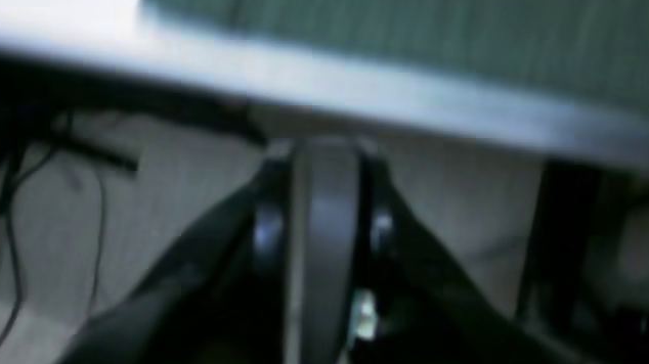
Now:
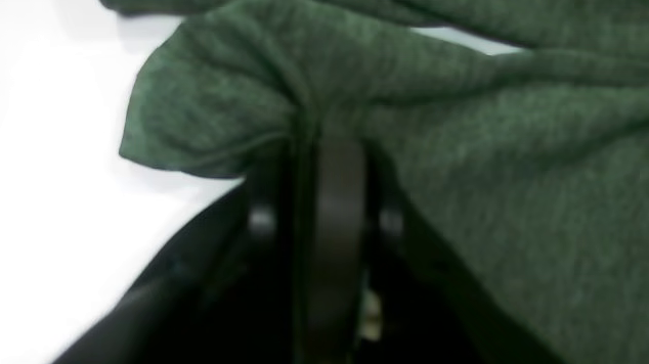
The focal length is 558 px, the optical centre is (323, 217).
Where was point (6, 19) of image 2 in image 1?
out of view
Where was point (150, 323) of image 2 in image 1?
on the gripper
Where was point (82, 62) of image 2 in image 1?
out of view
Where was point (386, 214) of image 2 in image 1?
on the gripper
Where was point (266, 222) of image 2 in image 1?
on the gripper
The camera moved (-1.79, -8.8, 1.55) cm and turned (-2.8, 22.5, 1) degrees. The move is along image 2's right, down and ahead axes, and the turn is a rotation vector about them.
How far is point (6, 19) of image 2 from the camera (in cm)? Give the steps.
Match in image 1: out of view, so can't triangulate
Depth ≈ 12.7 cm
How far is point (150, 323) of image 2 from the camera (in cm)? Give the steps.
Match in image 1: it moves with the camera, so can't triangulate
Depth ≈ 7.4 cm
